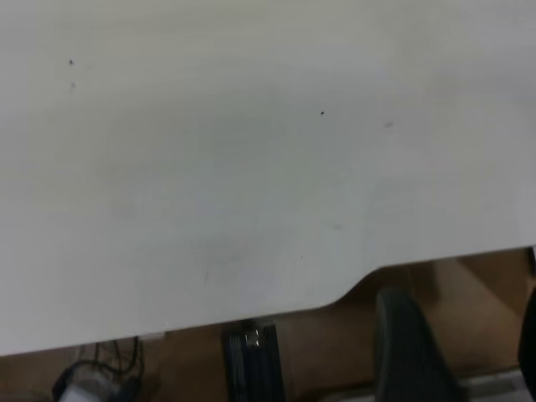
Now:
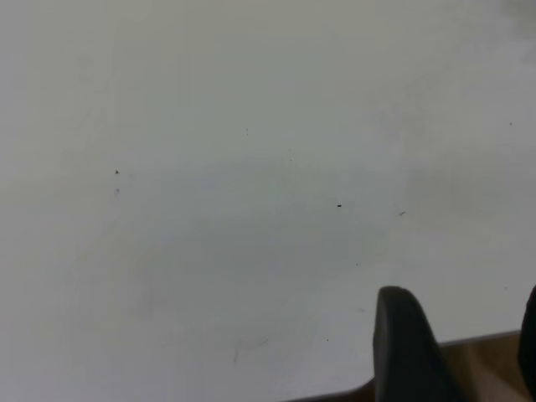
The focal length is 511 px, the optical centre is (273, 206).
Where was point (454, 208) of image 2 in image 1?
[443, 120]
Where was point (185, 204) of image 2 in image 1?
[152, 105]
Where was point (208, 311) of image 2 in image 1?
[179, 224]
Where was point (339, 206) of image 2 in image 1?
[322, 113]
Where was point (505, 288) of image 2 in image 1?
[484, 208]
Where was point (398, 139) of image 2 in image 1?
[392, 37]
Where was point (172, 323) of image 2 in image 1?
[141, 236]
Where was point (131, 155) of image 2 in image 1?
[88, 42]
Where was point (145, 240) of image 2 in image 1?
[108, 145]
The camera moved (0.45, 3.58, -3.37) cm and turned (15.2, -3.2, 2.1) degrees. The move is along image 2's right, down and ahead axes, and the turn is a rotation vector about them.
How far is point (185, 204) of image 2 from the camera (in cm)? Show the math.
In image 1: (152, 105)
Lens distortion: small
Without the rotation = (152, 105) rotated by (-15.2, 3.2, -2.1) degrees = (182, 246)
Parallax in y = 246 - 204 = 42 px
Pixels from centre = 246 - 206 = 40 px
Depth = (focal length × move down - pixels from centre × move ahead) / parallax = (511 × 3.58 - 40 × (-3.37)) / 42 = (1829.38 - (-134.8)) / 42 = 1964.18 / 42 = 46.8 cm
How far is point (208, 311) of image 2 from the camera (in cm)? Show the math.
In image 1: (179, 224)
Lens distortion: small
Without the rotation = (179, 224) rotated by (-15.2, 3.2, -2.1) degrees = (208, 367)
Parallax in y = 367 - 311 = 56 px
Pixels from centre = 367 - 206 = 161 px
Depth = (focal length × move down - pixels from centre × move ahead) / parallax = (511 × 3.58 - 161 × (-3.37)) / 56 = (1829.38 - (-542.57)) / 56 = 2371.95 / 56 = 42.4 cm
